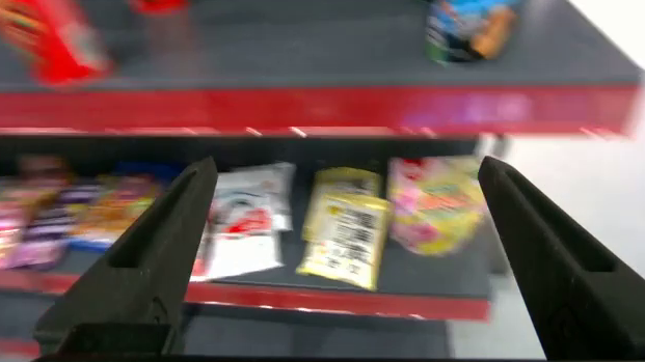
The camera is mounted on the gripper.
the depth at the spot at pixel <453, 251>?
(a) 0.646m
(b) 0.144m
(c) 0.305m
a
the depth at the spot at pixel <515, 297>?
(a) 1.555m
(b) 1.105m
b
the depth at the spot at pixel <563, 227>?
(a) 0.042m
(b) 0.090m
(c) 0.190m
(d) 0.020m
b
